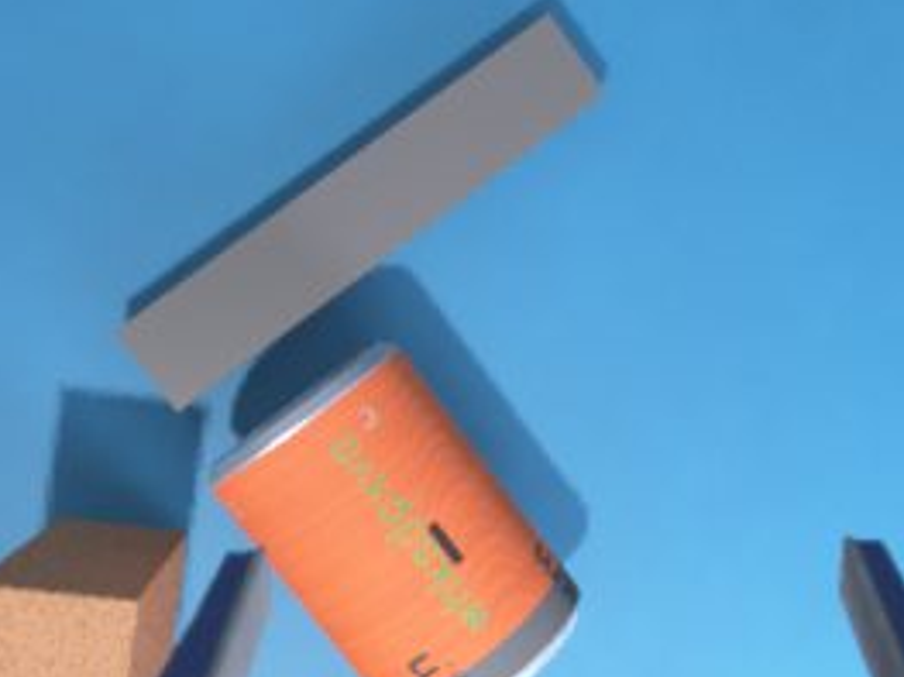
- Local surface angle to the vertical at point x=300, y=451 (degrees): 84 degrees
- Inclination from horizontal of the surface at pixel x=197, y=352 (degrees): 0 degrees
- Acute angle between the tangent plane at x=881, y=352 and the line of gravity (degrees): 90 degrees
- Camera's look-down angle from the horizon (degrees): 86 degrees
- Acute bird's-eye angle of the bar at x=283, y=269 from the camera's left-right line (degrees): 37 degrees
